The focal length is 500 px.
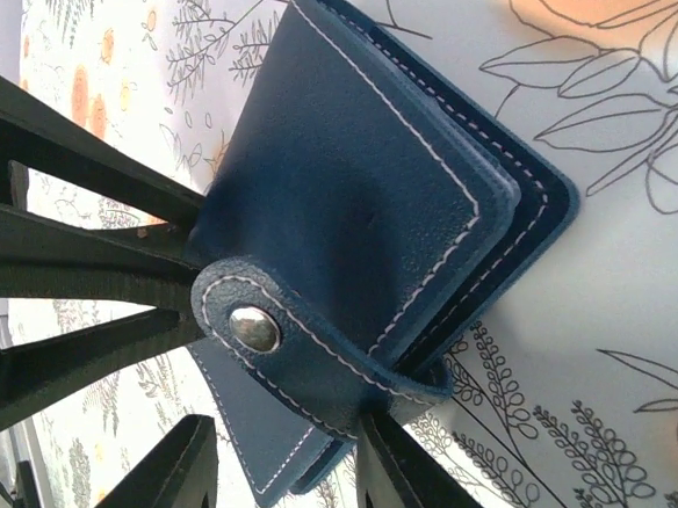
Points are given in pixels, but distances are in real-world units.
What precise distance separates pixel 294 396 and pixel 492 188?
5.0 centimetres

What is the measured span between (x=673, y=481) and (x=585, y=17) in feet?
0.225

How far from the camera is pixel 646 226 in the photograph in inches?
2.97

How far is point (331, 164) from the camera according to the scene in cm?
9.6

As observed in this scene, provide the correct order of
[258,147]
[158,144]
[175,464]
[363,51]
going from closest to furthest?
[175,464] < [363,51] < [258,147] < [158,144]

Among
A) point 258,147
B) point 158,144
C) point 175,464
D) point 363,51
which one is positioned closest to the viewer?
point 175,464

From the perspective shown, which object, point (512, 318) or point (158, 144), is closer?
point (512, 318)

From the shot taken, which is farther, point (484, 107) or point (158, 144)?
point (158, 144)

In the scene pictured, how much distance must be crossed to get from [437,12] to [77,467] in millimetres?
357

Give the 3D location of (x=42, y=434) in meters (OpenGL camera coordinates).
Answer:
(-0.264, -0.161, -0.412)

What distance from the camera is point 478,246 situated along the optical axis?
7.5cm

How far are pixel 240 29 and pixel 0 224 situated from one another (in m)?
0.094

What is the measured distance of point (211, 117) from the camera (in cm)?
16.6

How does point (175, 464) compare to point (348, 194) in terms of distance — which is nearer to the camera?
point (175, 464)

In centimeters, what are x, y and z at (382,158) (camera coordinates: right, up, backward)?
(0.7, 1.6, -8.6)

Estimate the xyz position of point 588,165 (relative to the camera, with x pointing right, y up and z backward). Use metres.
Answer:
(0.038, 0.014, -0.081)

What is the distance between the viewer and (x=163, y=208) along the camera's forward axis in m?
0.139

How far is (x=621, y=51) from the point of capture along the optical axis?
7.7 cm

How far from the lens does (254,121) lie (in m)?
0.117

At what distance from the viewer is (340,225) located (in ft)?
0.311

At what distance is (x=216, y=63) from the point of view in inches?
6.38

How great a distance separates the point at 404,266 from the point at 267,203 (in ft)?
0.139
